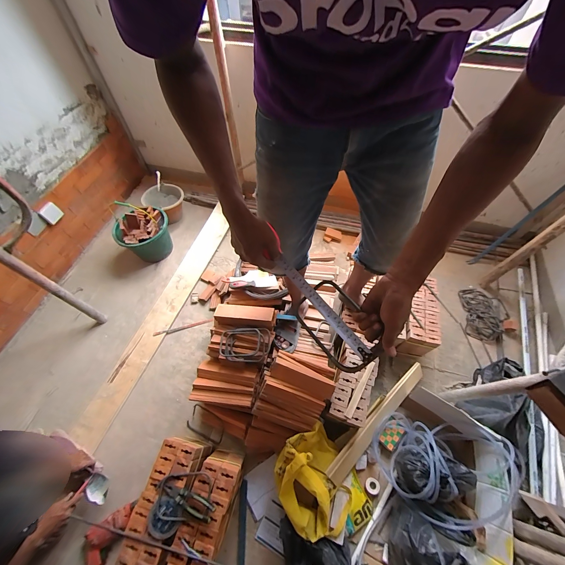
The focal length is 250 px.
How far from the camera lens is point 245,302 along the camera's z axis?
1.114 metres

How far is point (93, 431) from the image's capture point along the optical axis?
3.600 feet

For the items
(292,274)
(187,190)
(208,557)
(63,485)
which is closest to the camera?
(292,274)

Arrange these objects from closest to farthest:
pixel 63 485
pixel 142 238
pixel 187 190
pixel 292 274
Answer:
pixel 292 274
pixel 63 485
pixel 142 238
pixel 187 190

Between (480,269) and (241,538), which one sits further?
(480,269)

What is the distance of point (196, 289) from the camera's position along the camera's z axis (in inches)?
57.22

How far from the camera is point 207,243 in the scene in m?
1.604

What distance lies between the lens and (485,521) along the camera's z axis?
811 mm

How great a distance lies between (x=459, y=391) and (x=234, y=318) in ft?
3.228

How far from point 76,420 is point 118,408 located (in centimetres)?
17.4

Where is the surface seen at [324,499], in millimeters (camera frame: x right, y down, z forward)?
(147, 759, 885)

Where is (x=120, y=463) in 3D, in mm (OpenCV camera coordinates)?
(-659, 735, 1027)

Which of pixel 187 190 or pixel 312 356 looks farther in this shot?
pixel 187 190

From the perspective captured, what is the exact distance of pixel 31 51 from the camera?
3.817 ft

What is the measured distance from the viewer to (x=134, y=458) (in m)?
1.043

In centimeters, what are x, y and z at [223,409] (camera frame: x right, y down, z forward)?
(-25.3, 54.2, 107.6)

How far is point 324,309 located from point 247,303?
683 millimetres

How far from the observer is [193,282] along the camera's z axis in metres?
1.469

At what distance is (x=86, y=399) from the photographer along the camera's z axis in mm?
1168

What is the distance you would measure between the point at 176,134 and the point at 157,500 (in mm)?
1996

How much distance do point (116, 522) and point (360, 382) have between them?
1.015m

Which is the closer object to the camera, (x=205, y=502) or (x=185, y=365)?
(x=205, y=502)

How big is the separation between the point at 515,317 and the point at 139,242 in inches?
79.86
